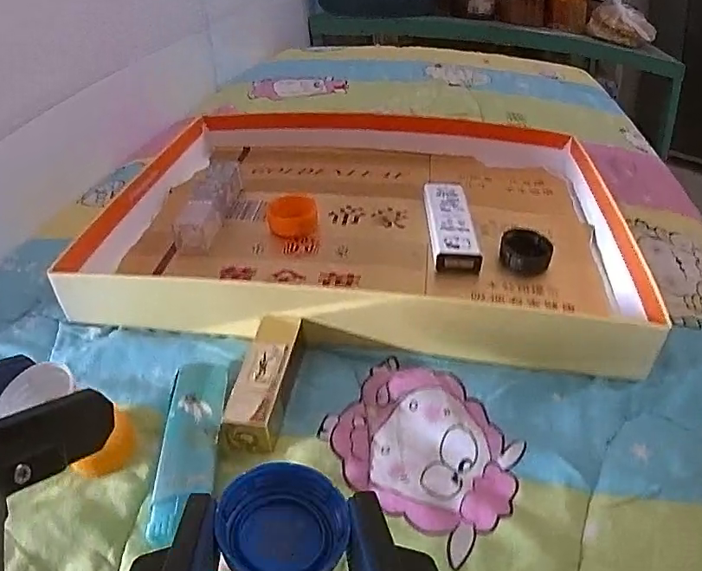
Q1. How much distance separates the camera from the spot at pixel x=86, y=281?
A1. It's roughly 235 millimeters from the lens.

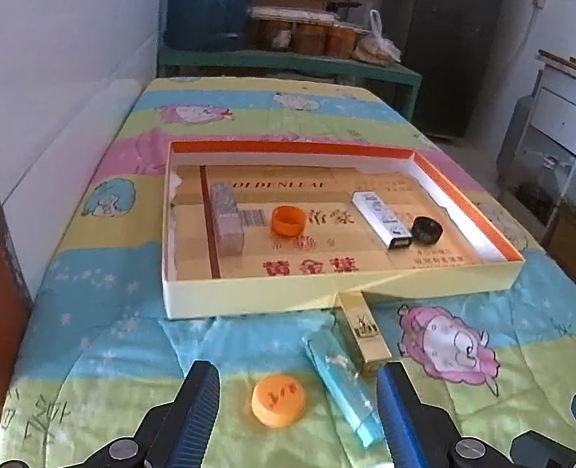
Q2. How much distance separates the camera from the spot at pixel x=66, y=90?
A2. It's roughly 314 millimeters from the lens.

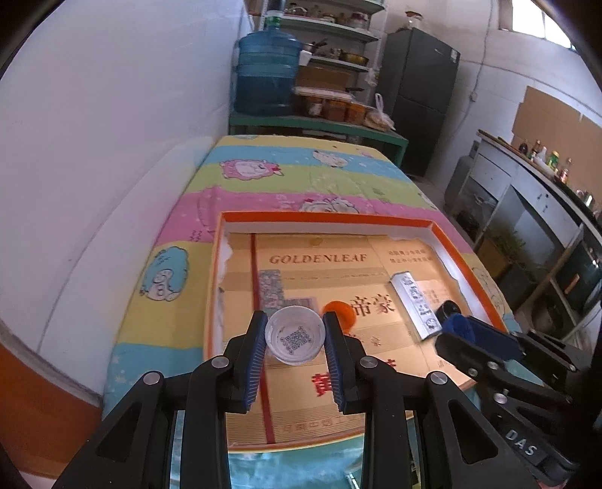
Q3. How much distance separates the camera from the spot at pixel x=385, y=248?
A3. It's roughly 290 millimeters from the lens.

